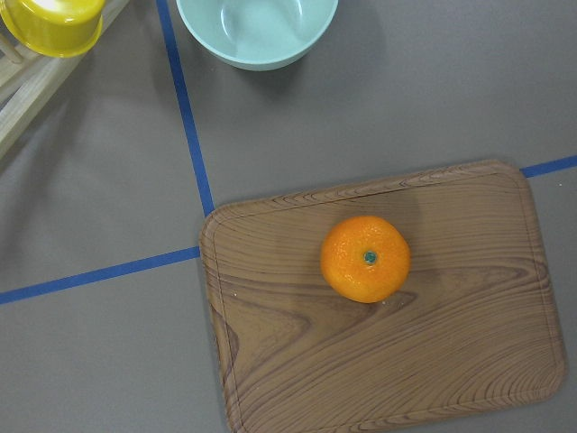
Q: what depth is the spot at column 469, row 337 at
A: It's roughly 0.368 m from the lens.
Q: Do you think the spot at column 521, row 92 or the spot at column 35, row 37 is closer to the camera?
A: the spot at column 35, row 37
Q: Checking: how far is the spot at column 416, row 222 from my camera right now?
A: I'd say 0.376 m.
